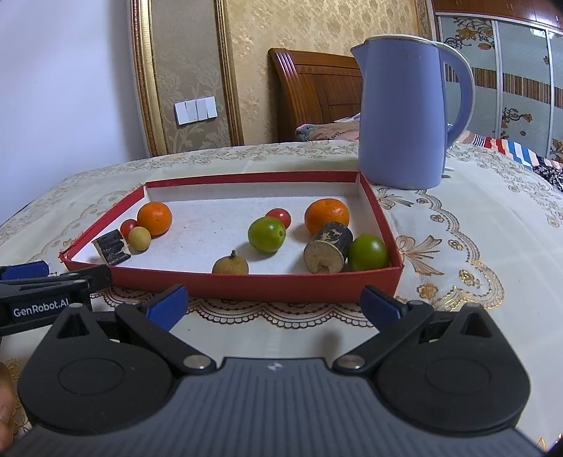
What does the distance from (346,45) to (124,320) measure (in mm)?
1836

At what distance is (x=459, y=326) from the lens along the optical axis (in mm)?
62

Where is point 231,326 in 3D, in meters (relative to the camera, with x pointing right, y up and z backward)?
(-0.030, -0.075, -0.179)

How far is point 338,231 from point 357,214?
0.304ft

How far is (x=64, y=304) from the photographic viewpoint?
117mm

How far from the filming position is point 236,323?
0.181 meters

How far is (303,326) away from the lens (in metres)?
0.174

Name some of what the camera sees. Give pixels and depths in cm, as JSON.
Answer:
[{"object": "blue kettle", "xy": [401, 116], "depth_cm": 32.0}, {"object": "brown longan-like fruit", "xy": [231, 264], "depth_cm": 20.0}, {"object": "green fruit", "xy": [266, 235], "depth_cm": 23.4}]

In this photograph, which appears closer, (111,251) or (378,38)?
(111,251)

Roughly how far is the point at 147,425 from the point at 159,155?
102.4cm

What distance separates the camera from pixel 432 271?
0.651 ft

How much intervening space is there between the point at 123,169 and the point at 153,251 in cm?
50.1

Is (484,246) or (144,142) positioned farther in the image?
(144,142)

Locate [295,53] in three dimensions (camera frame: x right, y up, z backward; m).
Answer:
(0.109, 0.857, -1.129)

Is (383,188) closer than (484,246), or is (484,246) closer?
(484,246)

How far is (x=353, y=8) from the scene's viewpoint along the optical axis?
1.300 metres

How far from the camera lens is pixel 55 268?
0.813 ft

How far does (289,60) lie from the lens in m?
1.110
